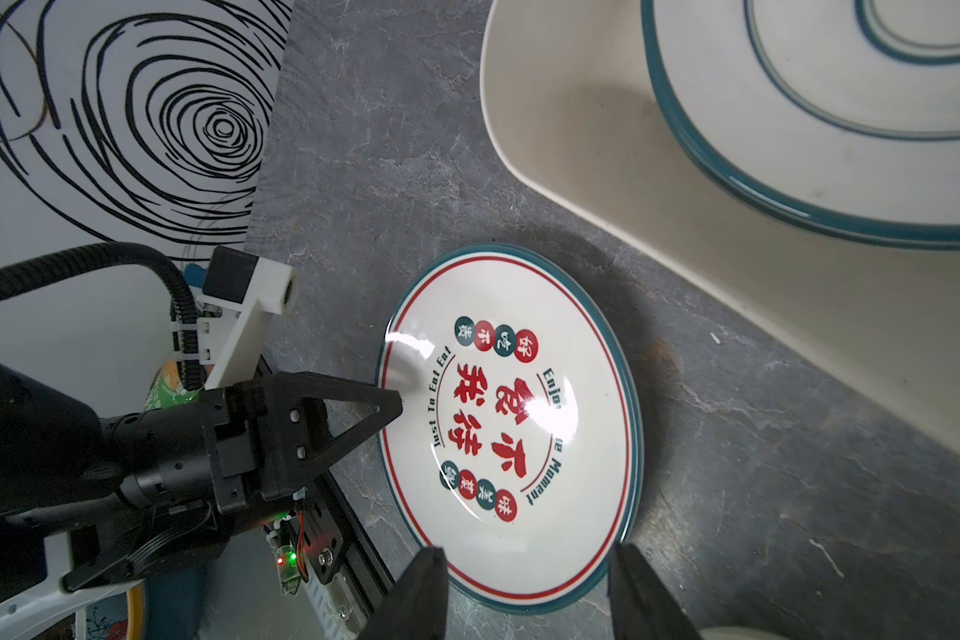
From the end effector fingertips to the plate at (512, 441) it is 5 inches.
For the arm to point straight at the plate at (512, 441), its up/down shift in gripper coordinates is 3 inches down.
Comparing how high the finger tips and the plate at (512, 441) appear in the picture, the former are lower.
